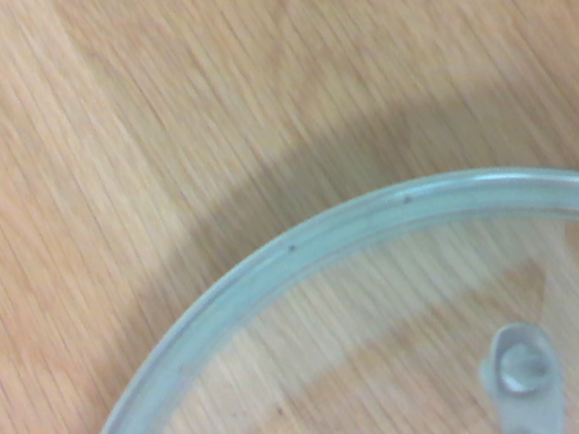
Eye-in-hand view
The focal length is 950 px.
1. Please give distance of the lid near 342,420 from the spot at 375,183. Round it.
0.05 m
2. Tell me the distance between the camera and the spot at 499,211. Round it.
0.19 m
